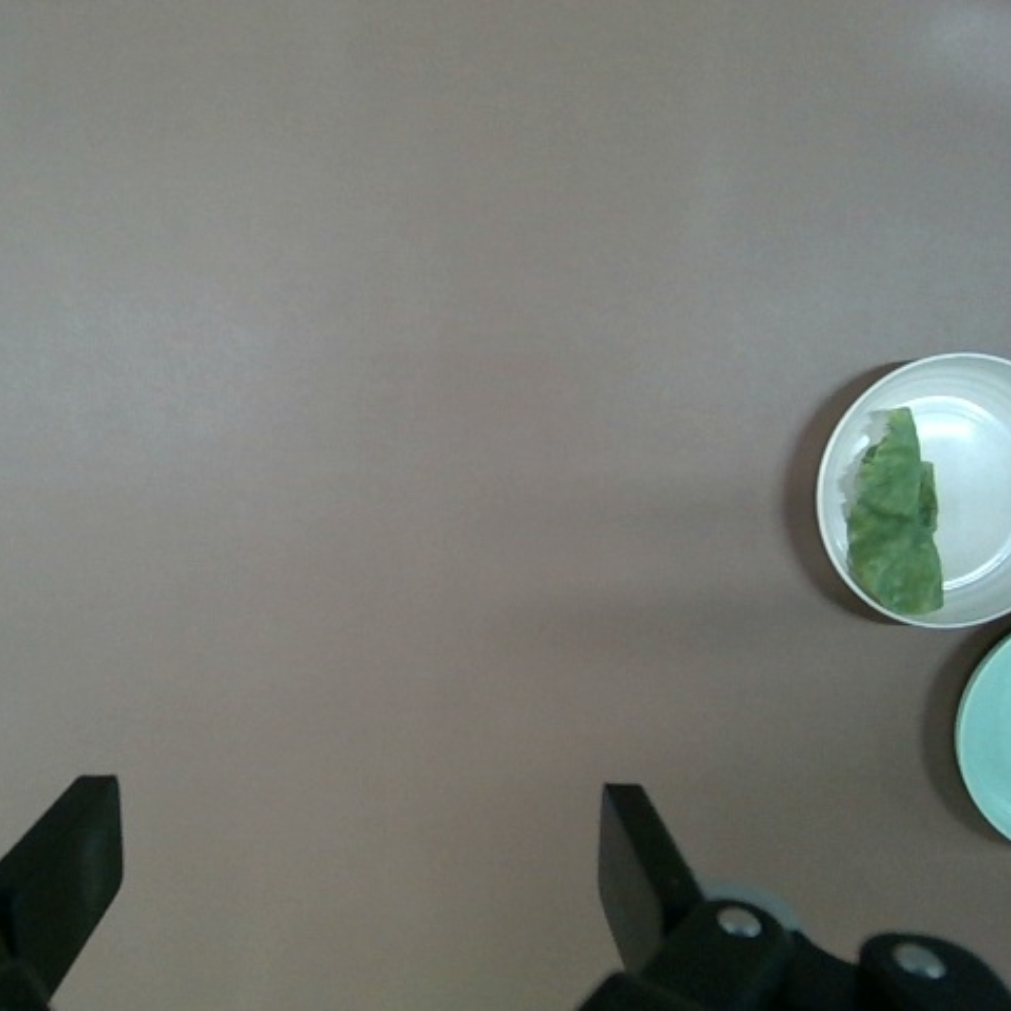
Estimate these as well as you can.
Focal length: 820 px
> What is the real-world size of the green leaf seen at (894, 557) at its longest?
5 inches
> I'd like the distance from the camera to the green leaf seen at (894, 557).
23 inches
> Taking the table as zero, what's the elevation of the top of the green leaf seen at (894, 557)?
1 inch
